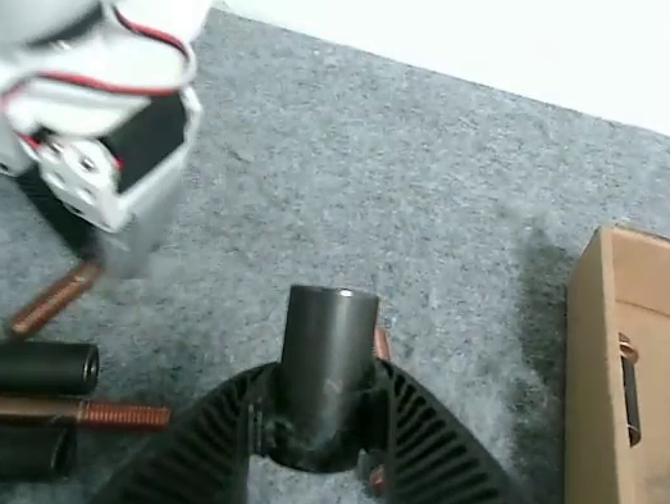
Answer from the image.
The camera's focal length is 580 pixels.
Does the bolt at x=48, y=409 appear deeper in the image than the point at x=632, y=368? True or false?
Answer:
false
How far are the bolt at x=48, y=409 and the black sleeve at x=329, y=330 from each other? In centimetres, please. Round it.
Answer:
13 centimeters
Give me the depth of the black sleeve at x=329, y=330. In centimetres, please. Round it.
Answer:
11 centimeters
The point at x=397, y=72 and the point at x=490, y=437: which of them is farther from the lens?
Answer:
the point at x=397, y=72
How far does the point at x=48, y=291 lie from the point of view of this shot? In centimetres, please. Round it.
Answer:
22 centimeters
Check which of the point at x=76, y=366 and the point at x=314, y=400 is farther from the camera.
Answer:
the point at x=76, y=366
